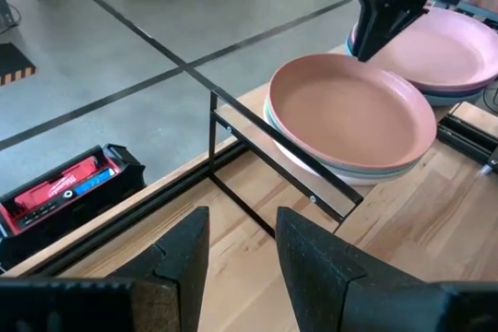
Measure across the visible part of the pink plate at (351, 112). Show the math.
Real size: about 18.3 cm
Edges: (270, 83), (432, 143)
Size in the image = sqrt((432 - 270)^2 + (143 - 83)^2) = 173 px
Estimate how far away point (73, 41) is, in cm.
240.7
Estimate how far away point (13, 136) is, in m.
1.70
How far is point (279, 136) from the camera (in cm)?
30.6
